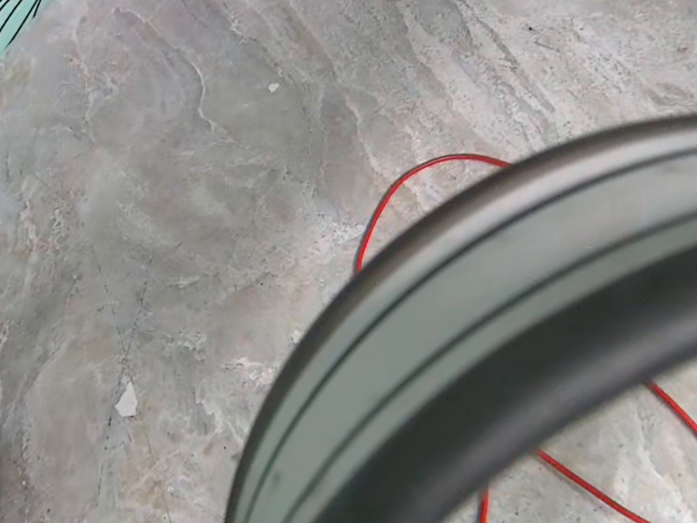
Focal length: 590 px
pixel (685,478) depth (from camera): 34.8 cm.
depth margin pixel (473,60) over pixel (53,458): 11.0 cm.
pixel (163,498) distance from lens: 34.4 cm.
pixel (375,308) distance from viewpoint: 7.1 cm.
